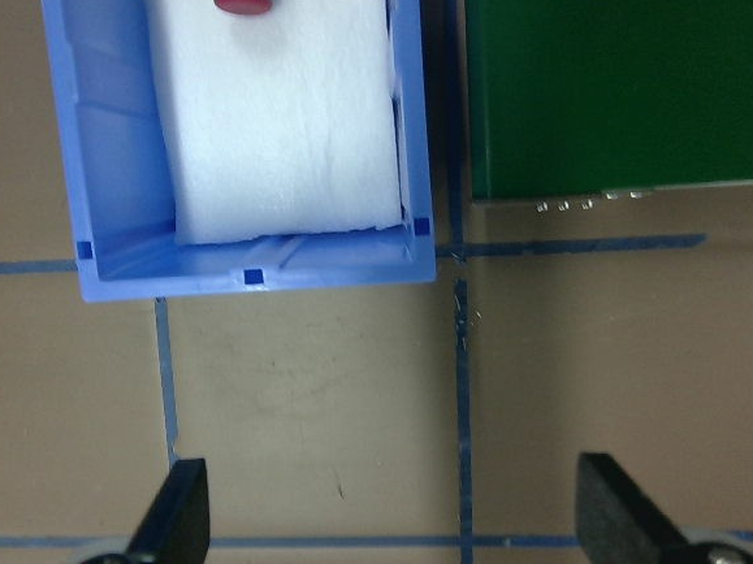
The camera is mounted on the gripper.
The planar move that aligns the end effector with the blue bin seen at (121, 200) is 0.14 m left and 0.07 m up.
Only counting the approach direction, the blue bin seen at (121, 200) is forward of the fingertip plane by 0.20 m.
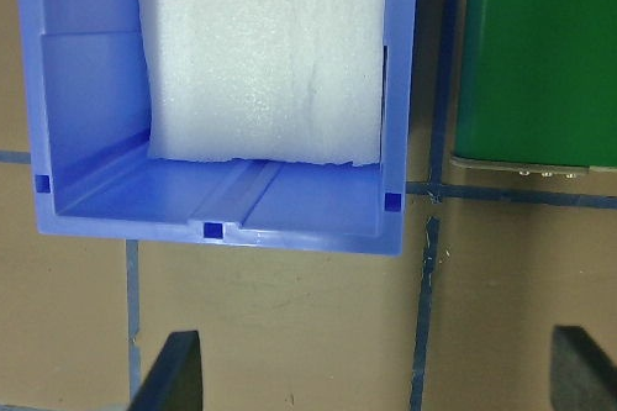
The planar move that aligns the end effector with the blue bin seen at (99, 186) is 0.16 m left and 0.00 m up.
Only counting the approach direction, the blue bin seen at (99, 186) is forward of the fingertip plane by 0.20 m.
